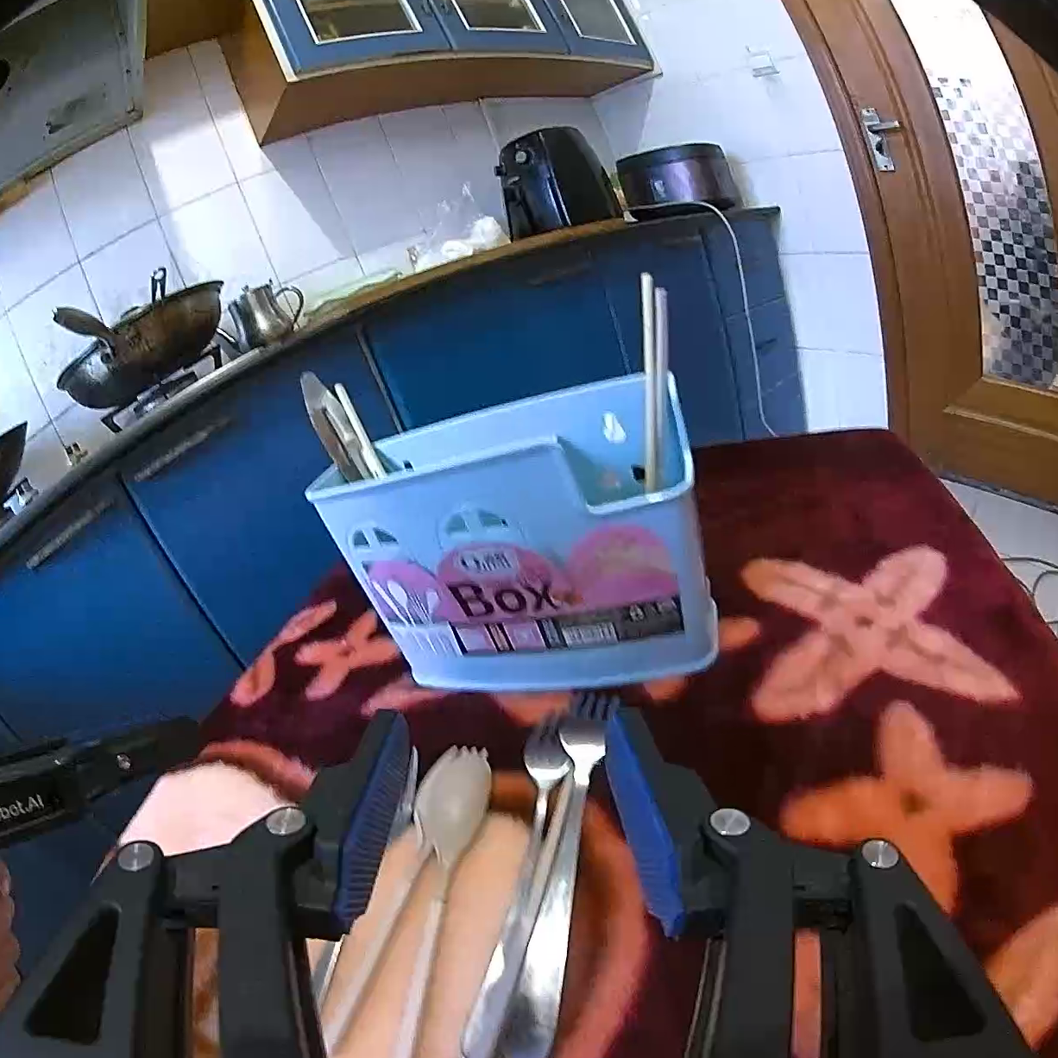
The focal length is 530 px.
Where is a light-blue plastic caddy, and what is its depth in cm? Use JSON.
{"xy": [513, 555], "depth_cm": 24.3}
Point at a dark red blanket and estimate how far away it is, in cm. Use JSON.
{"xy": [888, 688], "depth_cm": 19.8}
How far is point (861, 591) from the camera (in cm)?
25.5
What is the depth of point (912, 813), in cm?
14.5
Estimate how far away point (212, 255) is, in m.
0.860
